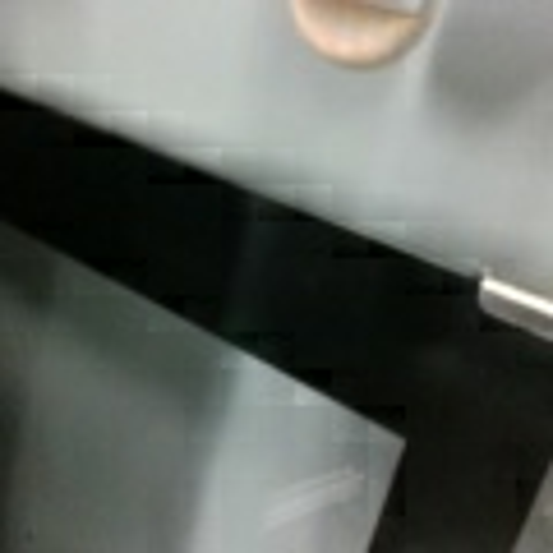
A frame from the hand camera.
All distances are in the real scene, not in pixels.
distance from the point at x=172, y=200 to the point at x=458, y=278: 4.8 centimeters
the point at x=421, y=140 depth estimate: 13.5 centimeters
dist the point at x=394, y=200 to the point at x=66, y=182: 6.0 centimeters
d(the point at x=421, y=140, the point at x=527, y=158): 2.0 centimeters
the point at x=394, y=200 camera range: 13.6 centimeters
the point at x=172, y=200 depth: 11.0 centimeters
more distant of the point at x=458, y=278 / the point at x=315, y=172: The point at x=315, y=172
